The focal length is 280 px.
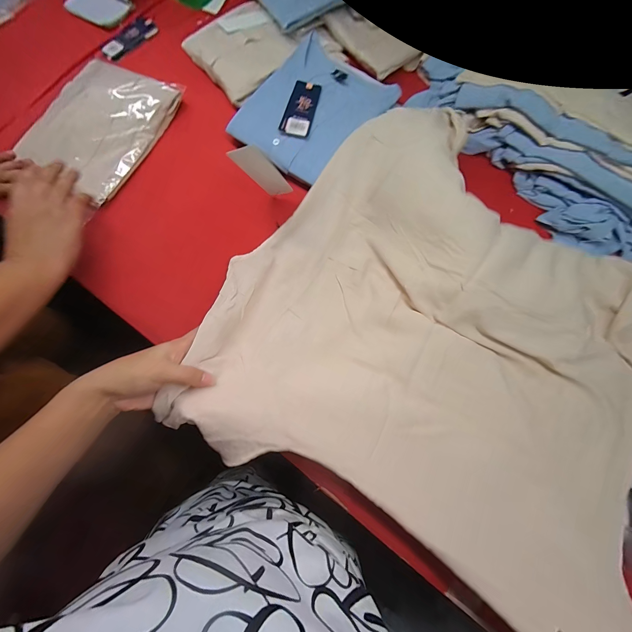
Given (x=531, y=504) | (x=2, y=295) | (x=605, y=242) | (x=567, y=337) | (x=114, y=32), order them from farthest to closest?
1. (x=114, y=32)
2. (x=605, y=242)
3. (x=567, y=337)
4. (x=531, y=504)
5. (x=2, y=295)

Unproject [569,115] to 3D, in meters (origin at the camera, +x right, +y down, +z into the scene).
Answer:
(0.387, -0.307, 0.425)

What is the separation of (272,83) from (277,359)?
0.49m

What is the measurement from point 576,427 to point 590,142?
0.41 metres

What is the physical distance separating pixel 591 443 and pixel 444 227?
34.9 cm

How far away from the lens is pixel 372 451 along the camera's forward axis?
34.1cm

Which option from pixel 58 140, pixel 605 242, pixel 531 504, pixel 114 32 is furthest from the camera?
pixel 114 32

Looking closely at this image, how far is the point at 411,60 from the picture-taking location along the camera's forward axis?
0.54 metres

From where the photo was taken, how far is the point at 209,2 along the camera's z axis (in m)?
0.61

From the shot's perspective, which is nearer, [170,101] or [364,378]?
[364,378]

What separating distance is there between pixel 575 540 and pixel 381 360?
301 millimetres

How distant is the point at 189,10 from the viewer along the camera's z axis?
59.9cm

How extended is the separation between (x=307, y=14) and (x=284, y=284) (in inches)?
20.52

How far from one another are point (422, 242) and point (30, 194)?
54.4 centimetres

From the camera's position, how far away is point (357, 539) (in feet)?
2.24

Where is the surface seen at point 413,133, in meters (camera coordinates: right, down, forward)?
(0.147, -0.274, 0.416)

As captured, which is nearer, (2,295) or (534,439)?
(2,295)

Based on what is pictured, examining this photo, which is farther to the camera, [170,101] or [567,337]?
[170,101]

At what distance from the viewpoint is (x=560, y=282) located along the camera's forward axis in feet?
1.32

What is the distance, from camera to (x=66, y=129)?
503 mm

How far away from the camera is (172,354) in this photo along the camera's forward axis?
0.31 m

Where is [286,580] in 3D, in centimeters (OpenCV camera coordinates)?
(-2.4, 21.2, 22.3)

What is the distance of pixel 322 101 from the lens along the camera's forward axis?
48.7 cm
